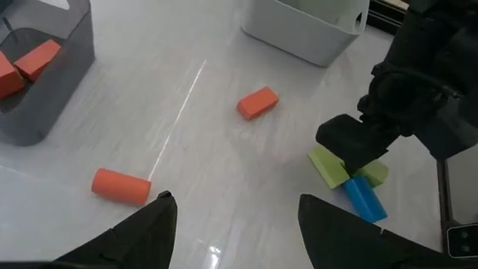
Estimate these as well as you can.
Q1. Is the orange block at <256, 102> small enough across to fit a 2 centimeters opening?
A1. nope

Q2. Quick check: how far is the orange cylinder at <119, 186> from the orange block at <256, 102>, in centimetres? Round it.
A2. roughly 23 centimeters

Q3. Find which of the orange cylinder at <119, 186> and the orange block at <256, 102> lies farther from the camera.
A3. the orange block

